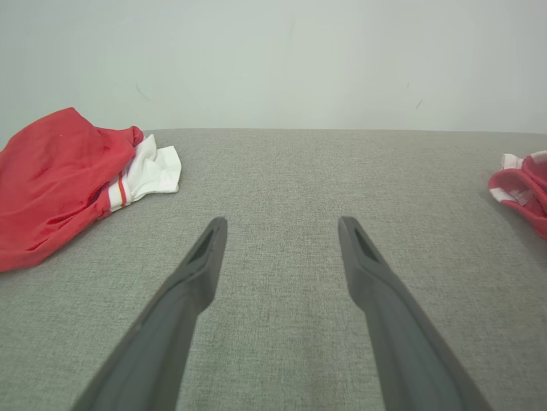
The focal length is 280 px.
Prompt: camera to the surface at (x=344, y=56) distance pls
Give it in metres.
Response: The surface at (x=344, y=56) sits about 0.535 m away.

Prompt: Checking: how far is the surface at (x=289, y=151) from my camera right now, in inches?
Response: Maybe 13.9 in.

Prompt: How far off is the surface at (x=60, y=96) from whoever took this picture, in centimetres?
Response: I'd estimate 61.0 cm.

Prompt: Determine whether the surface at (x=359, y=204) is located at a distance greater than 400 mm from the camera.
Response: No

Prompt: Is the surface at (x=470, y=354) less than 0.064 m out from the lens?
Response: No

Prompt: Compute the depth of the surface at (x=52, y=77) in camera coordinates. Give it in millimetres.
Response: The surface at (x=52, y=77) sits about 589 mm away.

